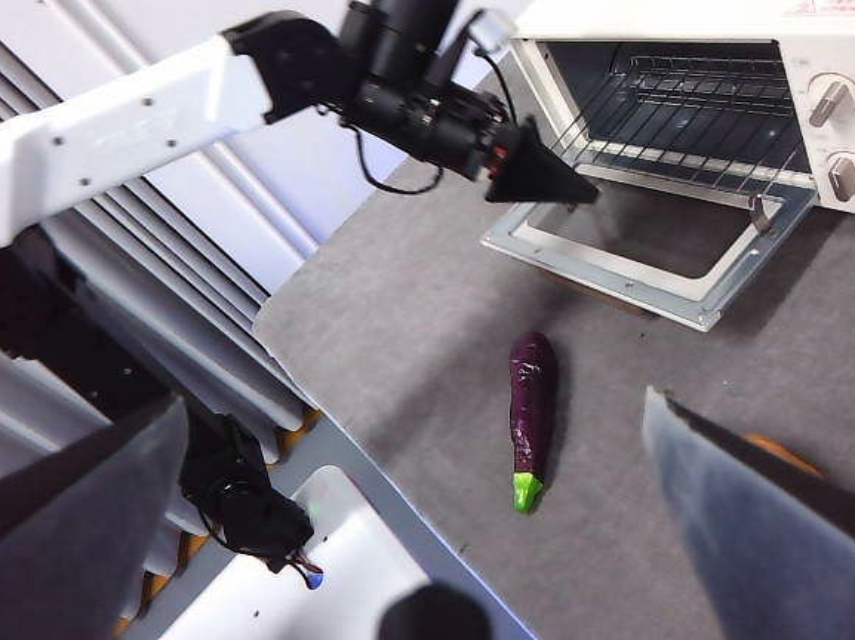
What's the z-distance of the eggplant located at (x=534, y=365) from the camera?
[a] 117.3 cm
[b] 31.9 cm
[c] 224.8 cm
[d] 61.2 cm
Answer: d
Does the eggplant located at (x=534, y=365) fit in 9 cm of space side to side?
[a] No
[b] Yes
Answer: b
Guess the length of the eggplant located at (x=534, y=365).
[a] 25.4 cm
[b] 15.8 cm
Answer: b
